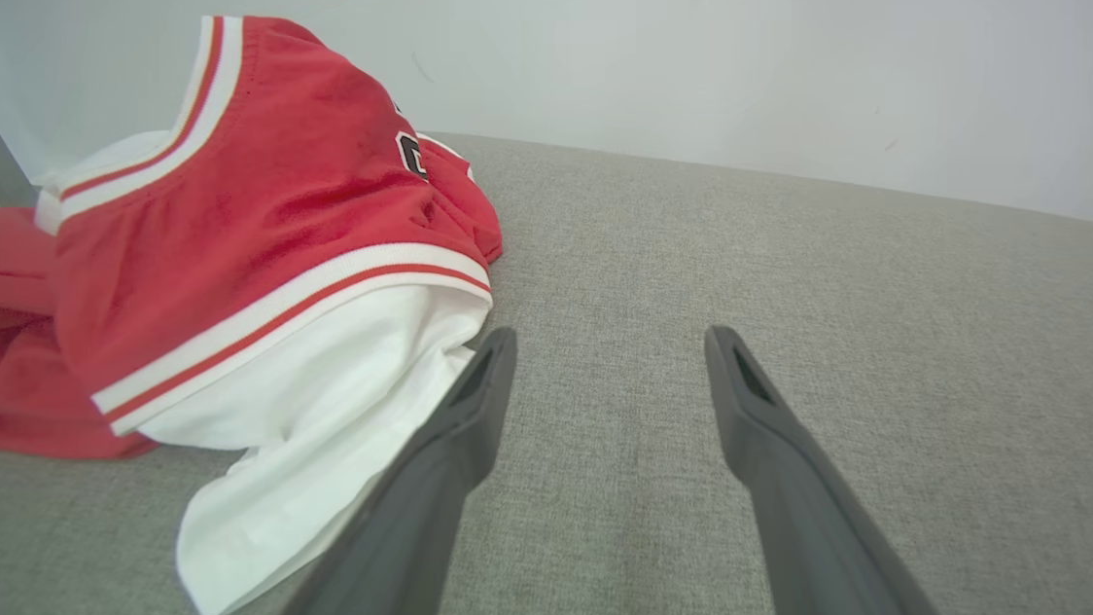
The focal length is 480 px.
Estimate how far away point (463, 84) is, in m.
0.568
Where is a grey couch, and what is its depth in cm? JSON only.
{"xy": [987, 341], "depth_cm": 23.9}
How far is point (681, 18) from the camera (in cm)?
50.8
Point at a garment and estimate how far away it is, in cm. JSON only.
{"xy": [278, 246], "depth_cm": 16.8}
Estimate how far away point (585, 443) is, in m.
0.183
